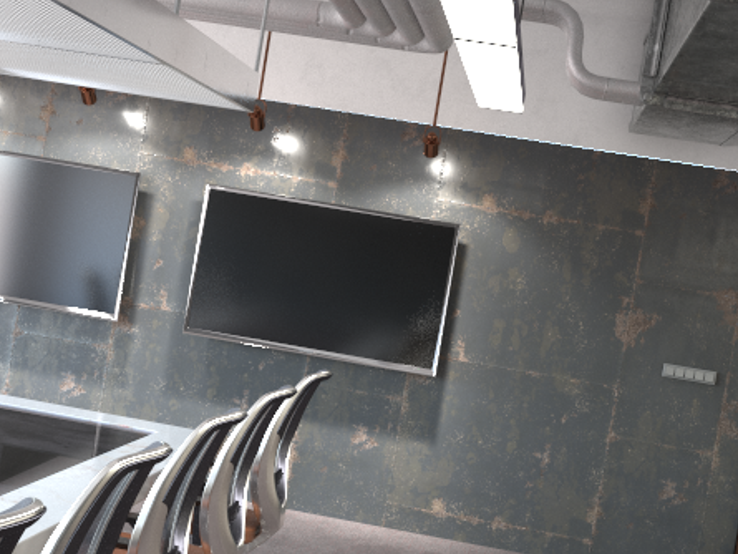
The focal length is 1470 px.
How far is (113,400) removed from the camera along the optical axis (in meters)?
9.43

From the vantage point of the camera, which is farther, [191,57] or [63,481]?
[191,57]

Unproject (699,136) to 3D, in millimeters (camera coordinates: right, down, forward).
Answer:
(1940, -824, 8701)

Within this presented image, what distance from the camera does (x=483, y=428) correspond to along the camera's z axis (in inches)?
361

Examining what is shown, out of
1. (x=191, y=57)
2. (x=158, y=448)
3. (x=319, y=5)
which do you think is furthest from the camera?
(x=319, y=5)

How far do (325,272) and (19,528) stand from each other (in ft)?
21.7

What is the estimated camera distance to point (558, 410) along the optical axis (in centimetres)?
912

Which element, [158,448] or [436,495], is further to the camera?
[436,495]

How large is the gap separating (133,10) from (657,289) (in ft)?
15.8

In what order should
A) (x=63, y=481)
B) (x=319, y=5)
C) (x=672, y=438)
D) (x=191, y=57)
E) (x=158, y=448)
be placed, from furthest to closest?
(x=672, y=438), (x=319, y=5), (x=191, y=57), (x=63, y=481), (x=158, y=448)

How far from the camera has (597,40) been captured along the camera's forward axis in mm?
9083

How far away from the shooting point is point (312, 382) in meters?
6.22

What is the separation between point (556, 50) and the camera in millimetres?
9111

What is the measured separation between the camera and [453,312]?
9185 millimetres

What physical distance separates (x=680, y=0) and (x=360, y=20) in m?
1.68

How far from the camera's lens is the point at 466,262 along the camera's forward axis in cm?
917

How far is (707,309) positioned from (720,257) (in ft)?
1.06

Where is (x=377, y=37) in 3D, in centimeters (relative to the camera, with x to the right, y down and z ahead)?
(4, -123, 760)

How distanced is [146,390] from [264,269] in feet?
3.66

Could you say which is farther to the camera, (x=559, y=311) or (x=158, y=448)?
(x=559, y=311)

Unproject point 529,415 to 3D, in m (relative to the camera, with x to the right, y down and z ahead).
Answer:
(1.00, 0.86, 9.13)

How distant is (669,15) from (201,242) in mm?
3515

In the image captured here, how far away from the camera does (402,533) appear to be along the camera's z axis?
9140 millimetres
